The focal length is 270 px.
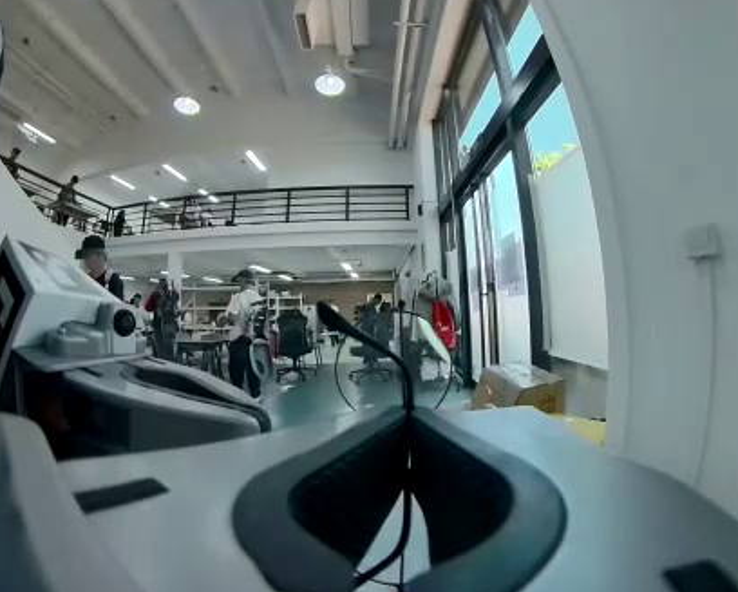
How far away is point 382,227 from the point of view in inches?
204.85

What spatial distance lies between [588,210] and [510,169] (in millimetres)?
1022

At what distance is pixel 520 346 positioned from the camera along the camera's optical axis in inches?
78.41

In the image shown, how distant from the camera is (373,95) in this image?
467.1 cm

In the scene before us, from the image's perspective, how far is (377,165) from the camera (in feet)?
17.19

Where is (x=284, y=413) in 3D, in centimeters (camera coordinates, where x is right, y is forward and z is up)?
(-97.0, 299.0, -132.7)

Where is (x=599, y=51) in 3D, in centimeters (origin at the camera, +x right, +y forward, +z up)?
(80.1, 54.0, 88.8)

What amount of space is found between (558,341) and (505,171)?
1.52m

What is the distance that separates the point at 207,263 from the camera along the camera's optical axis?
5795 mm

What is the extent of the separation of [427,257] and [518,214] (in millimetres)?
2576

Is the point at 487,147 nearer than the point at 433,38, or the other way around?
the point at 487,147

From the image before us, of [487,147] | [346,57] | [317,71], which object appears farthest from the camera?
[317,71]

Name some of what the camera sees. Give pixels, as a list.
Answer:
- glasses (384,352)

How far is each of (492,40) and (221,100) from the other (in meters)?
5.50

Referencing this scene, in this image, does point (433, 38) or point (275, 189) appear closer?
point (433, 38)

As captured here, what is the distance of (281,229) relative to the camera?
5.29m

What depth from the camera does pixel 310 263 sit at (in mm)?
5754

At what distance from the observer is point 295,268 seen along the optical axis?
5836 millimetres
